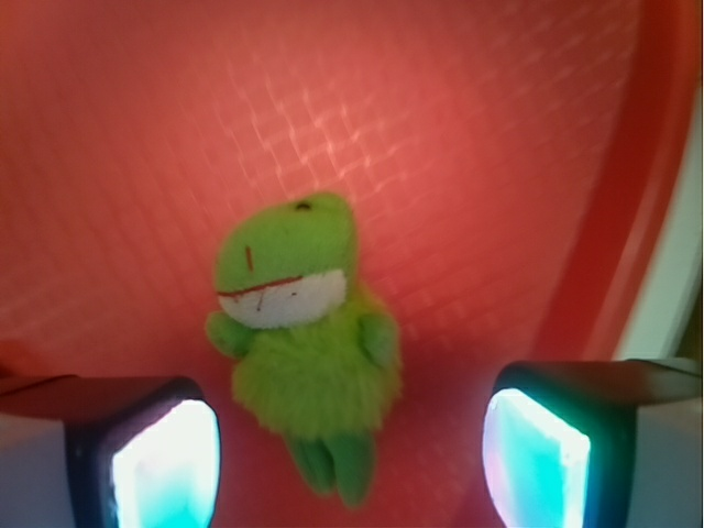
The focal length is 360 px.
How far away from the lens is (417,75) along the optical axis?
104 millimetres

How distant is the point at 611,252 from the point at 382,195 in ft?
0.26

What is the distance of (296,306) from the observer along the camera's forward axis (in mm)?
81

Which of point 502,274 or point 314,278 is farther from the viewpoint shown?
point 502,274

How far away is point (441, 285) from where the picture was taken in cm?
11.2

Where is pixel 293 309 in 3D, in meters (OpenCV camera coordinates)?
(-0.009, 0.009, 0.082)

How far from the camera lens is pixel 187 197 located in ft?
0.34

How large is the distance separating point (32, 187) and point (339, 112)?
0.09m

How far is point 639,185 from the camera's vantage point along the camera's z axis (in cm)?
11.2

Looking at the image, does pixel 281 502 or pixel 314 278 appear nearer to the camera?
pixel 314 278

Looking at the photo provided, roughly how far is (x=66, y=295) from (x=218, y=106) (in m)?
0.07

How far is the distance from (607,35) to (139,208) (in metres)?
0.16

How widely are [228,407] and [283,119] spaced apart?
0.09 m

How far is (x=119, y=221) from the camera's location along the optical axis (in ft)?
0.34

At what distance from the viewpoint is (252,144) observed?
0.10m

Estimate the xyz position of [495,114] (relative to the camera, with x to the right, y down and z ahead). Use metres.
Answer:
(0.049, -0.047, 0.107)

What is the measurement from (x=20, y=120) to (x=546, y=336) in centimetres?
17.7

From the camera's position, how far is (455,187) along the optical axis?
0.11 metres

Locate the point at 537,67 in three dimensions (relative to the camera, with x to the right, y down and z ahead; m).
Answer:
(0.062, -0.062, 0.106)

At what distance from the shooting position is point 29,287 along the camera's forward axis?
0.10 m
